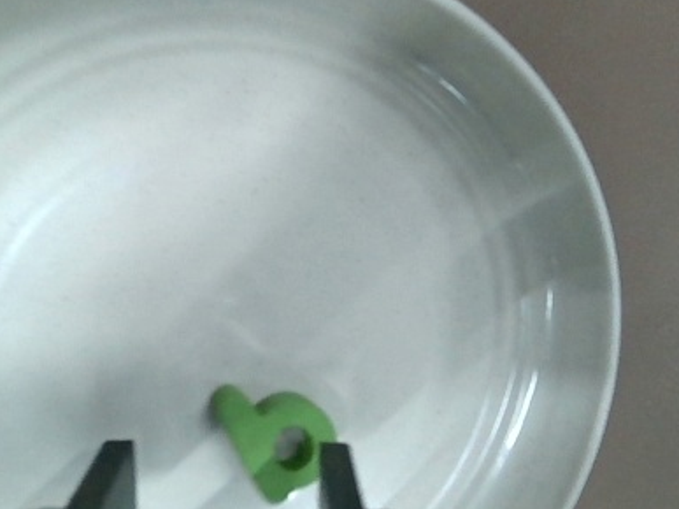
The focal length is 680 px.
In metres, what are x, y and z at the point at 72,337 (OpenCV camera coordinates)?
(-0.062, 0.019, 0.153)

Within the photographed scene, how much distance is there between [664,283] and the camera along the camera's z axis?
21.5 centimetres

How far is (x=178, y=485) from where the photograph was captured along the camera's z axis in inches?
6.74

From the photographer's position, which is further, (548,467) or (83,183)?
(548,467)

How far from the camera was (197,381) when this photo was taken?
0.166m

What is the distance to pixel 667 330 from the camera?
0.722ft

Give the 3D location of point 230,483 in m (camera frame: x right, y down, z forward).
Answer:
(-0.029, 0.060, 0.176)

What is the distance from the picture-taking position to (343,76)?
6.10 inches

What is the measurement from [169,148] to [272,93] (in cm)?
2.7

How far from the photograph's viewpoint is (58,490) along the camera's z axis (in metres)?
0.160

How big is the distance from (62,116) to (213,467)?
0.311 ft

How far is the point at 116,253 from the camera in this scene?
0.498ft

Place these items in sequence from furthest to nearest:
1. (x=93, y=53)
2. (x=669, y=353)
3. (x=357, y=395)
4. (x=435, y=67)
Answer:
(x=669, y=353) > (x=357, y=395) > (x=435, y=67) > (x=93, y=53)

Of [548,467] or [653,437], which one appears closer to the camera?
[548,467]

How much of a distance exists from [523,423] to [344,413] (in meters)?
0.051

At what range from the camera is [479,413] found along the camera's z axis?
0.194 metres

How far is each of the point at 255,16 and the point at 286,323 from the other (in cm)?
7.4
